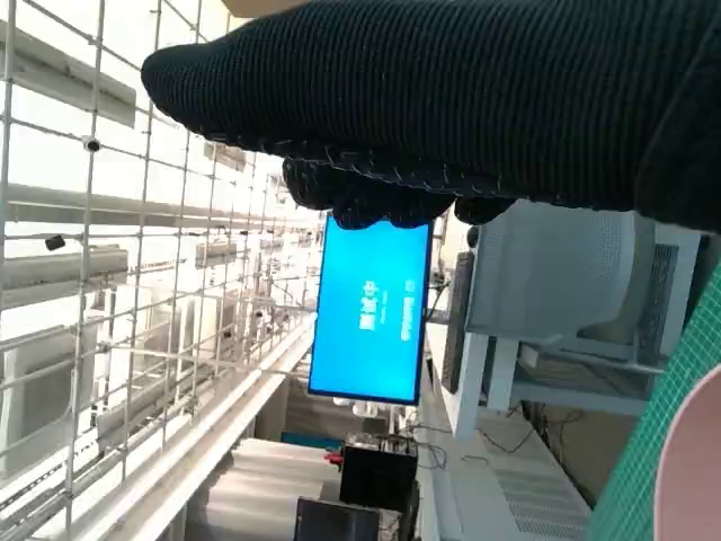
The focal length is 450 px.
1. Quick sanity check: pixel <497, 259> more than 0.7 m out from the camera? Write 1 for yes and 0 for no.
1
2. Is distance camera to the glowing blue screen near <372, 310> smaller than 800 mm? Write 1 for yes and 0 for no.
0
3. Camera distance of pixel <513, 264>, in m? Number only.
1.001
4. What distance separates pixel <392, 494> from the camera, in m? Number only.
2.087
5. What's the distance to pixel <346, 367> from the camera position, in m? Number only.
1.373
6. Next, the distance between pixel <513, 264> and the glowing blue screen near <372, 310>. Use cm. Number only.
51.6
